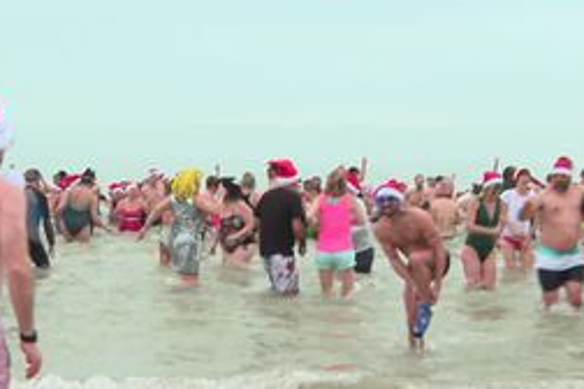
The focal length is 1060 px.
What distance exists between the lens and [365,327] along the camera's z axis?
34.0 feet

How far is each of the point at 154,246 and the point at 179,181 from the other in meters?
6.71

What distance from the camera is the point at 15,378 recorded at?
786cm

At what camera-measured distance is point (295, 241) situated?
12333 mm

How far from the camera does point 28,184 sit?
1478 centimetres

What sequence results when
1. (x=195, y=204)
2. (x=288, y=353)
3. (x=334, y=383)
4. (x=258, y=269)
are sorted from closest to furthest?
(x=334, y=383)
(x=288, y=353)
(x=195, y=204)
(x=258, y=269)

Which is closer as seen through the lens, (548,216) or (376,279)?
(548,216)

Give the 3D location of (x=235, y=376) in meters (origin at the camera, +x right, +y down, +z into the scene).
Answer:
(-0.42, 1.35, 7.89)

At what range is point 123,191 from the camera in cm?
2544

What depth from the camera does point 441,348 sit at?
9.14 meters

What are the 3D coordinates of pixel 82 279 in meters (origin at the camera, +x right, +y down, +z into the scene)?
(-2.80, 1.13, 14.33)

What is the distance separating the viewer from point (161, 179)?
21858 millimetres

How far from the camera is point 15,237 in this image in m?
3.69

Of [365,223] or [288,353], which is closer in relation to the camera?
[288,353]

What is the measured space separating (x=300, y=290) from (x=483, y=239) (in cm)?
238

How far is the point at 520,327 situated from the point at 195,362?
3409 millimetres

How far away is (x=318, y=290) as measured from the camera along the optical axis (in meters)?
13.1

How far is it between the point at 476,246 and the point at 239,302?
318 centimetres

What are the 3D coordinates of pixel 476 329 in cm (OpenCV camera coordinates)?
(179, 131, 1017)

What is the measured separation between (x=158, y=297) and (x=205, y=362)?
3981 mm

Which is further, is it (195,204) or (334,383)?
(195,204)

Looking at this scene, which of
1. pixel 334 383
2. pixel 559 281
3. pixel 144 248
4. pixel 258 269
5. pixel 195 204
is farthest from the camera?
pixel 144 248

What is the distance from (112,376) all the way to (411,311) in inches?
101
